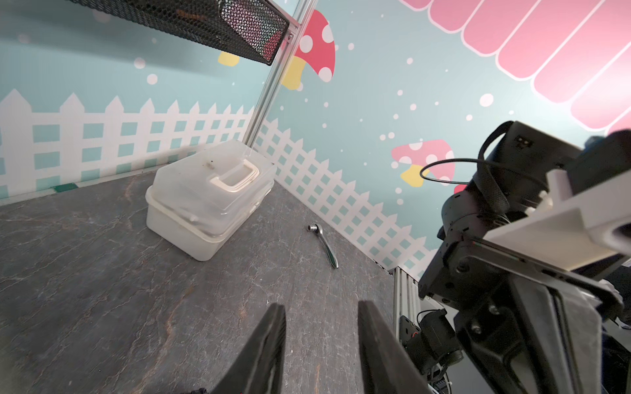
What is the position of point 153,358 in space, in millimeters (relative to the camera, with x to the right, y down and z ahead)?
(-223, 211, 296)

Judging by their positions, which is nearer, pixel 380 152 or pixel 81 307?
pixel 81 307

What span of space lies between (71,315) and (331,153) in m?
0.703

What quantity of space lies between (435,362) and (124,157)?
80.4 centimetres

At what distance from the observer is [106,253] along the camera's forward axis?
35.6 centimetres

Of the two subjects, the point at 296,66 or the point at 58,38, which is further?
the point at 296,66

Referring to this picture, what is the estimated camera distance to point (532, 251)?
14.7 cm

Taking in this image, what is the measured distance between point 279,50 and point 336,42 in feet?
0.632

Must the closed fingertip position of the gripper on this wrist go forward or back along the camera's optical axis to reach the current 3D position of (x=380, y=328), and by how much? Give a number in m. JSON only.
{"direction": "back", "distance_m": 0.020}

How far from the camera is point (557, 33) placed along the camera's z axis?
21.22 inches

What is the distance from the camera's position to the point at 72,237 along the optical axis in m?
0.347

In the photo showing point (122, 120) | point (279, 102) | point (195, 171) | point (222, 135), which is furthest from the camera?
point (279, 102)

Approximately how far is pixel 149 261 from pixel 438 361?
0.599 meters

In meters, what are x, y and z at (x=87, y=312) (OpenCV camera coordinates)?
(-0.310, 0.152, 0.295)

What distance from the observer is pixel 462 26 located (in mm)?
595

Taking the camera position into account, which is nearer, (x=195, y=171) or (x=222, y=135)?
(x=195, y=171)

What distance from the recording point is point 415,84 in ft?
2.187

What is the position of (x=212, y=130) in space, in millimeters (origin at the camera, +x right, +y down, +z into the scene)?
(-336, -178, 695)

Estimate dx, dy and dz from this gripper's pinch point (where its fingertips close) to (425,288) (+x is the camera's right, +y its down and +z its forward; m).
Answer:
(0.087, 0.024, 0.085)

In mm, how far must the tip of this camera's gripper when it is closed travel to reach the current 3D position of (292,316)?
407

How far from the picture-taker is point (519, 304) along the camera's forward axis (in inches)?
5.09

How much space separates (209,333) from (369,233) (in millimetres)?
626

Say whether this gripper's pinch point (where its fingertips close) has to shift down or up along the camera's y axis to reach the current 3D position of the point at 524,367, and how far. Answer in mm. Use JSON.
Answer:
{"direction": "down", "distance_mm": 47}

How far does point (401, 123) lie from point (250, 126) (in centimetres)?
55.4

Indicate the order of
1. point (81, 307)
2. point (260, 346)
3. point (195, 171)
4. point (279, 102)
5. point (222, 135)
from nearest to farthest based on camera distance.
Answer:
1. point (260, 346)
2. point (81, 307)
3. point (195, 171)
4. point (222, 135)
5. point (279, 102)

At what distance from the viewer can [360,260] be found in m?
0.733

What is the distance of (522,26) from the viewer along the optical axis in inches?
21.86
